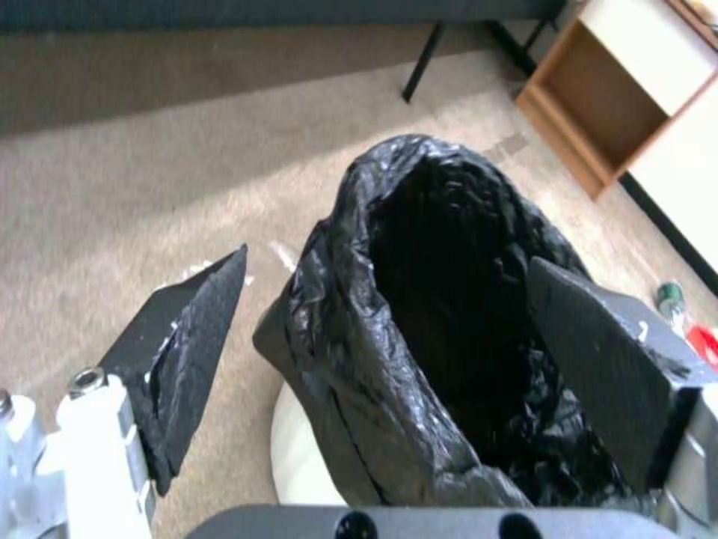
Please report the distance between the lens and the liner bag at (359, 315). Use meters.
=> It's roughly 0.185 m from the lens.
Please report the distance between the lens and the point at (465, 67). Use meters.
=> It's roughly 1.276 m from the lens.
Please report the distance between the lens and the point at (527, 150). Use meters.
=> It's roughly 1.199 m from the lens.
Please report the distance between the lens and the point at (156, 65). Use meters.
=> It's roughly 0.576 m from the lens.
